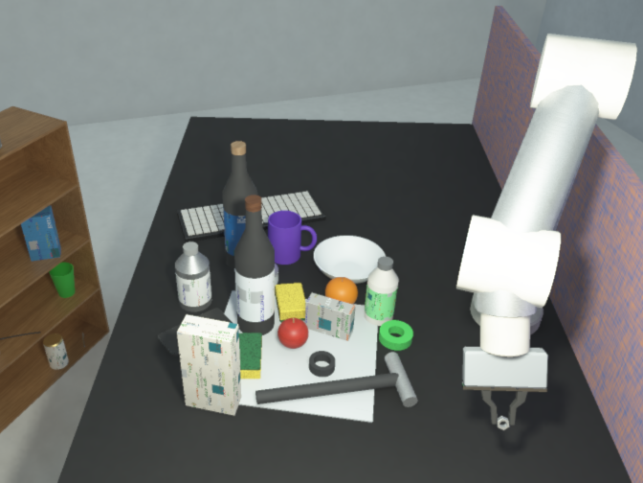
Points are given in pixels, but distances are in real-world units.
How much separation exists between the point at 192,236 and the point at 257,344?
0.416 metres

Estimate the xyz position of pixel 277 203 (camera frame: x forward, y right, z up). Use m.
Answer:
(1.666, -0.116, 0.098)

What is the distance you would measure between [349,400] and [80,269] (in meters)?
1.460

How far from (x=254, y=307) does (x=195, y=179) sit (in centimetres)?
65.0

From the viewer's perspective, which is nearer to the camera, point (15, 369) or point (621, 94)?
point (621, 94)

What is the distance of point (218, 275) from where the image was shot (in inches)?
56.72

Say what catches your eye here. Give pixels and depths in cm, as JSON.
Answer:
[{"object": "hammer", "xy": [346, 385], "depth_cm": 116.7}, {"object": "mug", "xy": [287, 237], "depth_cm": 143.9}, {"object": "bottle", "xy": [254, 273], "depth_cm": 119.2}]

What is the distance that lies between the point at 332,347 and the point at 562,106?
0.618 metres

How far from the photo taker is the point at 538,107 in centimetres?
94.7

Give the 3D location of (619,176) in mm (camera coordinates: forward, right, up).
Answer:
(1145, 512, 111)

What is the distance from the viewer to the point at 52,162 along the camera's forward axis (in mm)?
2035

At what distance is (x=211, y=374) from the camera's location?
107.4 cm

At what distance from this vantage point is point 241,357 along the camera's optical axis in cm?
119.7

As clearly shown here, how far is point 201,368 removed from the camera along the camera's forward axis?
107.0 centimetres

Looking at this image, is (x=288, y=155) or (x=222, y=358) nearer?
(x=222, y=358)

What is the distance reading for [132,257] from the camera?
2.812 meters

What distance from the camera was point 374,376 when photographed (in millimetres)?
1186
